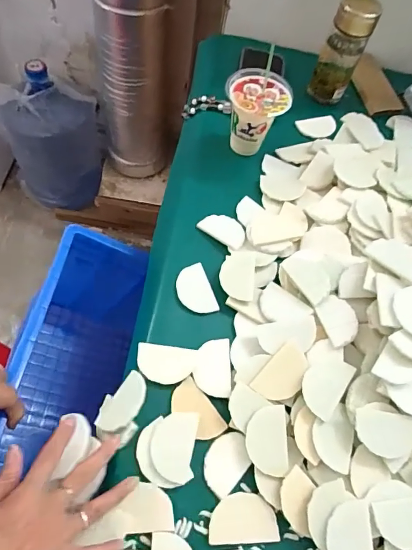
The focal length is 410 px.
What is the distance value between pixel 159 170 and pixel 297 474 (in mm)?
1121

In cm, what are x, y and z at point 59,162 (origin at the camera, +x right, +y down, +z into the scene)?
(-47.7, -36.5, 133.2)

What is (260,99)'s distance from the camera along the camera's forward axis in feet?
1.854

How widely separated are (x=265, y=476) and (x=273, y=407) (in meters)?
0.068

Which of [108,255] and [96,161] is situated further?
[96,161]

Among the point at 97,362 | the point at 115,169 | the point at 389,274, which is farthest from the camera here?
the point at 115,169

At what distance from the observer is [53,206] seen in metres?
1.391

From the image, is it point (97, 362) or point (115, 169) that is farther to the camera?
point (115, 169)

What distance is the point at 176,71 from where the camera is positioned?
121.0cm

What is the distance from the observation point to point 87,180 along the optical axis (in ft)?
4.482

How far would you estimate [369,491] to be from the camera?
0.405 meters

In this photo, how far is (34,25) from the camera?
1156 millimetres

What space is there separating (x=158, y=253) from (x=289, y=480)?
0.308m

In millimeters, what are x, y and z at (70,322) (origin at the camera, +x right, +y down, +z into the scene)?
(-264, 93, 799)

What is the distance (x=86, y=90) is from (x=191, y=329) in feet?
3.645

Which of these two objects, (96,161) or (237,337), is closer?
(237,337)

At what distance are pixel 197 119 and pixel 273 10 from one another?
0.351 m

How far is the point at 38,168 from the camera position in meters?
1.298

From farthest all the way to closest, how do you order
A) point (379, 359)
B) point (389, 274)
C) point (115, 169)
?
point (115, 169), point (389, 274), point (379, 359)

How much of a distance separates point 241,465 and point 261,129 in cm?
44.2

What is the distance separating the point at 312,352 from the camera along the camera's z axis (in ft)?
1.531

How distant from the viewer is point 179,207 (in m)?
0.589

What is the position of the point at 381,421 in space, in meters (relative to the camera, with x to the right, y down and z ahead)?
(0.180, 0.150, 0.420)
